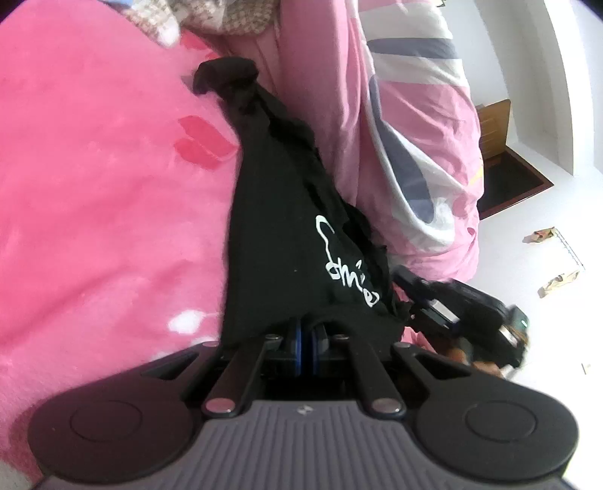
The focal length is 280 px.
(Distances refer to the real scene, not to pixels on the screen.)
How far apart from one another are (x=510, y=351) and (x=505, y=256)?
1.85 m

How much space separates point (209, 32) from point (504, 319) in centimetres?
48.5

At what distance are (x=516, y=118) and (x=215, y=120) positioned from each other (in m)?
3.23

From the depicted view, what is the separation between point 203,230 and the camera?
0.14 m

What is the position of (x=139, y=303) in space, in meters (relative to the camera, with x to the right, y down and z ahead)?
(-0.060, 0.017, 0.089)

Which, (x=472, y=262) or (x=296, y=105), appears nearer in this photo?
(x=296, y=105)

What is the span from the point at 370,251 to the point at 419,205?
0.370 ft

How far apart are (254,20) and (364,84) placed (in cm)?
16.8

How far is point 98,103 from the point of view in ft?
0.32

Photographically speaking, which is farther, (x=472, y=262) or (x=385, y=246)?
(x=472, y=262)

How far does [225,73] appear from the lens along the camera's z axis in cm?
20.5

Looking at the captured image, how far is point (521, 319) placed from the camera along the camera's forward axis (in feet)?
0.86

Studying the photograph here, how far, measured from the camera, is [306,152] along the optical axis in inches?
13.42

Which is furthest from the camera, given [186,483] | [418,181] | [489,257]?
[489,257]

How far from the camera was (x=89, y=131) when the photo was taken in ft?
0.29

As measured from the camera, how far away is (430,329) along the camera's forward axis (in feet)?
1.07

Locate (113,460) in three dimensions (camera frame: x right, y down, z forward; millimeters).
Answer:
(-37, 40, 34)

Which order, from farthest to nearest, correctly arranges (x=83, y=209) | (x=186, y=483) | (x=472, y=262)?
(x=472, y=262)
(x=83, y=209)
(x=186, y=483)

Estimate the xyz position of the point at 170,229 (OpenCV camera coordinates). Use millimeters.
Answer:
(-61, -13, 120)

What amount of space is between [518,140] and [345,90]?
3.16 meters

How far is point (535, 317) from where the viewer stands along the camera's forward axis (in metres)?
1.25

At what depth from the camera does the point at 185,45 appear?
0.21 m
